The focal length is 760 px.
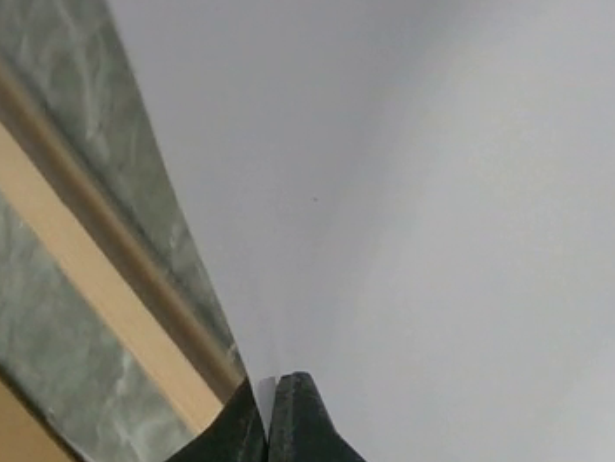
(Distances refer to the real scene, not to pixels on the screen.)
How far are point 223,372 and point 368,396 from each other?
4.8 centimetres

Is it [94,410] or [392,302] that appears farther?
[94,410]

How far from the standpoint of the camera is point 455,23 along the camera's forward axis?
0.691ft

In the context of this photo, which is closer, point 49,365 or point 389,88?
point 389,88

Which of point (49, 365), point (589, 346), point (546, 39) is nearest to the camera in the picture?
point (546, 39)

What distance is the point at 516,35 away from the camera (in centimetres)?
21.0

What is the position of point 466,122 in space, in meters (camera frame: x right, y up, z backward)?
(0.045, 0.030, -0.218)

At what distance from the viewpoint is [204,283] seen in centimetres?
24.8

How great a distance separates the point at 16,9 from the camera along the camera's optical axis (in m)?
0.235

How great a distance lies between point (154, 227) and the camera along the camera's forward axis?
246mm

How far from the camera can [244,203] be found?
236mm

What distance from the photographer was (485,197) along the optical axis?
223mm

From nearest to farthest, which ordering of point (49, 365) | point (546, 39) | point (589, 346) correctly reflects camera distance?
1. point (546, 39)
2. point (589, 346)
3. point (49, 365)

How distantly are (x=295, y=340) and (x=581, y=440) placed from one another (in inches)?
3.83

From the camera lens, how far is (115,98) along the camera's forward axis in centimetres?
23.8

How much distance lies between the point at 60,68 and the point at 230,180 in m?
0.063

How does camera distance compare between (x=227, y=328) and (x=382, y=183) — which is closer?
(x=382, y=183)

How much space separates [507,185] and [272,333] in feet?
0.283

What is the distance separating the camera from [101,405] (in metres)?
0.265

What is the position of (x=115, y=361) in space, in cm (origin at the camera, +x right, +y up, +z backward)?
(-6.7, -4.6, -26.0)

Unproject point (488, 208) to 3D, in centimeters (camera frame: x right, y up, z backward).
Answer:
(5.3, 0.6, -22.4)

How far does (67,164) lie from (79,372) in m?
0.074

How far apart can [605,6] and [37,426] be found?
22.8cm
